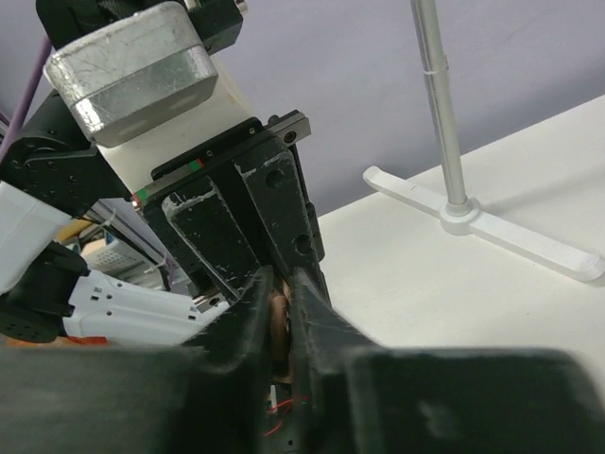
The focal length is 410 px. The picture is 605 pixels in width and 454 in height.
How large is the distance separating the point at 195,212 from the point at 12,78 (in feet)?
1.806

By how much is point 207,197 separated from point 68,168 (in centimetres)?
14.0

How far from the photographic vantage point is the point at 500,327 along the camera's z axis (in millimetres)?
499

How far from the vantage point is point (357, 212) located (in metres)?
0.707

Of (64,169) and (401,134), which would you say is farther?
(401,134)

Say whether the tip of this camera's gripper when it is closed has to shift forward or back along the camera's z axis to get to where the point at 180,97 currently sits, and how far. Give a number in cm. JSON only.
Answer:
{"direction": "back", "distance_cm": 2.7}

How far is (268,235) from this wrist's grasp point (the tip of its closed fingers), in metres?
0.023

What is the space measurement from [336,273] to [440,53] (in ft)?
1.149

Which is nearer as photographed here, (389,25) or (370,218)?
(389,25)

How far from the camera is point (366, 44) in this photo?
0.571 metres

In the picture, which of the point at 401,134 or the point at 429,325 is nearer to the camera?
the point at 429,325

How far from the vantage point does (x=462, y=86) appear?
2.090 ft

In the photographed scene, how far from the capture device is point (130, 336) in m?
0.420

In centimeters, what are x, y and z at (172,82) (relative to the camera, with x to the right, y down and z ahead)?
(-3.7, -4.1, 11.4)

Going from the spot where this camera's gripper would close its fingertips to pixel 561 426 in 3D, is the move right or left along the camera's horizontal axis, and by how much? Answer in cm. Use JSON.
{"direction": "right", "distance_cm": 2.8}

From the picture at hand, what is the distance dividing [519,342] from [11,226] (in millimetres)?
521

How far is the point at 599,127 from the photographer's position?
60.7cm

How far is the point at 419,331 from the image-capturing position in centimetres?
53.7

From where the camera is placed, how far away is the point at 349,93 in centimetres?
62.1

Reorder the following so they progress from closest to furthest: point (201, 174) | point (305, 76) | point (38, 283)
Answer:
point (201, 174), point (38, 283), point (305, 76)

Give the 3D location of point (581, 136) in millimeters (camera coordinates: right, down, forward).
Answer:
(407, -132, 611)

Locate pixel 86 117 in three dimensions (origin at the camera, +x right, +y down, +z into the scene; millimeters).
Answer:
(-60, -31, 111)

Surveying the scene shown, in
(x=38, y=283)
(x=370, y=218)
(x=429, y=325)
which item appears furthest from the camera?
(x=370, y=218)

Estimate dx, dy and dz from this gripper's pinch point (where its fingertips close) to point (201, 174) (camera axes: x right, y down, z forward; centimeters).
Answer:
(-3.1, -3.7, 0.7)

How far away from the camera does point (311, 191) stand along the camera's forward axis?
75.0 cm

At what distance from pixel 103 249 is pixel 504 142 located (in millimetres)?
754
